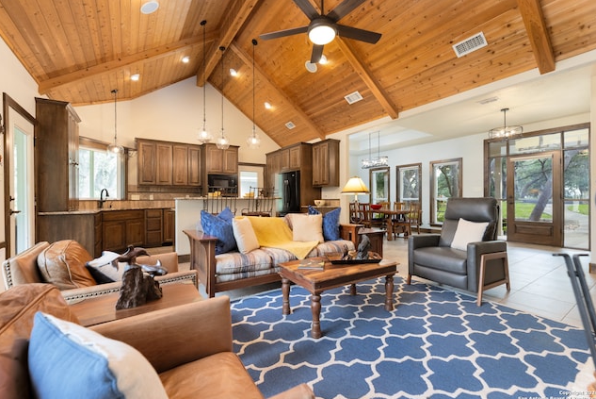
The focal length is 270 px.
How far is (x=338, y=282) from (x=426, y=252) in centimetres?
142

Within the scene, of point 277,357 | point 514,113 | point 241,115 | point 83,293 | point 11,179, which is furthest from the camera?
point 241,115

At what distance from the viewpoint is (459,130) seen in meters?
6.74

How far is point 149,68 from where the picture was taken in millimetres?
5266

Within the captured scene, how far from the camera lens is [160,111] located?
263 inches

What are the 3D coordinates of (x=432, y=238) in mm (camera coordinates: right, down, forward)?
(1708, 490, 3419)

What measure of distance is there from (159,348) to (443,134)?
7846mm

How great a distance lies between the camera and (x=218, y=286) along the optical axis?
107 inches

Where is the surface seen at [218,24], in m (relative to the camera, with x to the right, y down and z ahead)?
(-1.51, -3.33, 5.14)

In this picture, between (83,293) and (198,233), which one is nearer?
(83,293)

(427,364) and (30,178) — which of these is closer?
(427,364)

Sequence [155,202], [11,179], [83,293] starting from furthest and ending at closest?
[155,202], [11,179], [83,293]

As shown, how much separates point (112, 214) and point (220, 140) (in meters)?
2.58

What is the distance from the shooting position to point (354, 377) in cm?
161

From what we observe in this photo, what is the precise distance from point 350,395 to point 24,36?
4555 mm

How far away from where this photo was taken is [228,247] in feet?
9.99

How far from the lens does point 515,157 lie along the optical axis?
20.9 feet

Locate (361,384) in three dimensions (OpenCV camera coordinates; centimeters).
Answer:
(36, 106, 155)

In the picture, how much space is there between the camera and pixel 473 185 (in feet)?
23.4

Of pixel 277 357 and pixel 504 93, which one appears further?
pixel 504 93

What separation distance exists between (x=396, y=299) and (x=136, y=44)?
206 inches

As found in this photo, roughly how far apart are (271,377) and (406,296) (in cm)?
180

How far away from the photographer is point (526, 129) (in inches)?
244
